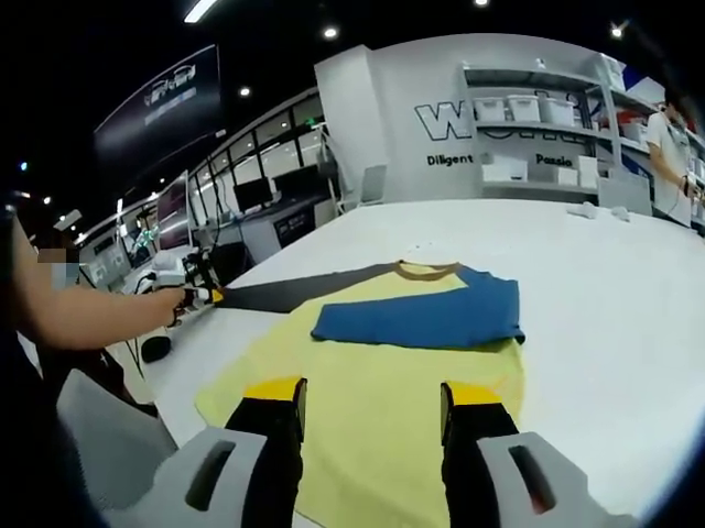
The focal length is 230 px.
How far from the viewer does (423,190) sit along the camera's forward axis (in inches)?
101.68

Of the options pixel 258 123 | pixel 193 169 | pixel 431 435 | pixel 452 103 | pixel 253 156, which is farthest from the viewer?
pixel 193 169

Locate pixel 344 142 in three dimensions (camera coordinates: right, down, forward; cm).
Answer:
(-25.5, -155.3, 237.6)

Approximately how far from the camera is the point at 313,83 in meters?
2.543

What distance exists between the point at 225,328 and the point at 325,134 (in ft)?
8.455

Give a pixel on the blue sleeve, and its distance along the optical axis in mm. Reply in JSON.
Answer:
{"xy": [423, 317], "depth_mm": 305}

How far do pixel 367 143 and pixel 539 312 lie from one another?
8.368 feet

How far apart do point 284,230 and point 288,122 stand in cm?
245.3

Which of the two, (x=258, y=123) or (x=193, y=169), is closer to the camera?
(x=258, y=123)

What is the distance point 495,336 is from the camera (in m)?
0.232

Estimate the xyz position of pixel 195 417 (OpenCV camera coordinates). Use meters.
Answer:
(-0.222, 0.185, 0.199)

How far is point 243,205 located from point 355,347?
9.438 ft

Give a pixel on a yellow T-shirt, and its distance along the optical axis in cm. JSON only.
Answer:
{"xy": [364, 396], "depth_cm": 21.7}

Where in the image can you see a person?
(666, 142)

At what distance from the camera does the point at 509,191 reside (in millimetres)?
2034

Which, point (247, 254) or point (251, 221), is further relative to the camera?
point (247, 254)

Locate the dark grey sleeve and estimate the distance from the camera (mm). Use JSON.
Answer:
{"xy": [291, 292], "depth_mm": 468}

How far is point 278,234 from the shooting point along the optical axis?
2.160m

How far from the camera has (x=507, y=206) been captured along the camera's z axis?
0.768 m

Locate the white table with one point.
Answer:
(595, 286)

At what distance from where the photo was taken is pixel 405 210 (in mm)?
931

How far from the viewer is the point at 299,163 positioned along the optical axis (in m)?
3.529
